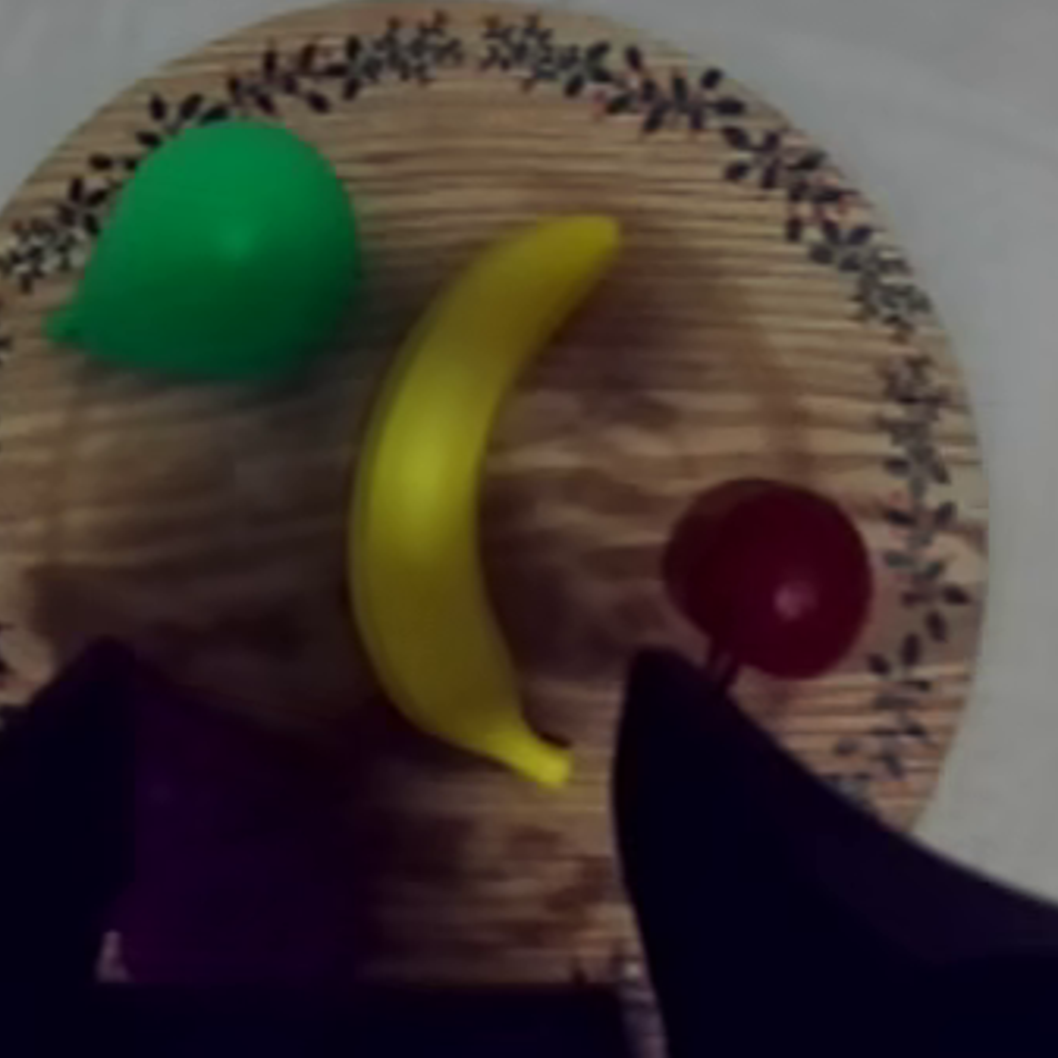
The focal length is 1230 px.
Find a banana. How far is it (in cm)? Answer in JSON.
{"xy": [437, 475], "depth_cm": 29.6}
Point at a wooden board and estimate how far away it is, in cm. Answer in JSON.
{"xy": [761, 221], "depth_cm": 32.1}
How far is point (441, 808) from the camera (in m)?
0.322
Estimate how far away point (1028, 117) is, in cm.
33.0
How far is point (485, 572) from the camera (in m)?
0.326
